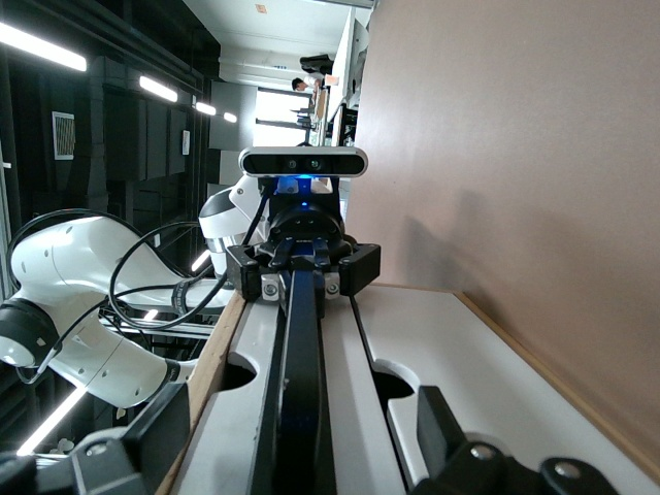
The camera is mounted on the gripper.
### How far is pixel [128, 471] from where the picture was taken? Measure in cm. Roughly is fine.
That's 10 cm.

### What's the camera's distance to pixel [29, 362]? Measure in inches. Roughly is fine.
Roughly 24 in.

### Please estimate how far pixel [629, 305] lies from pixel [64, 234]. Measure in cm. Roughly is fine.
~69 cm

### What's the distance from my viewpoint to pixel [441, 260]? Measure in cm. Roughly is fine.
Estimated at 45 cm.

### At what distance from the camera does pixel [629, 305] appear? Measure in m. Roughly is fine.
Looks like 0.19 m.

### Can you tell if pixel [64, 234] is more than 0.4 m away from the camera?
Yep.

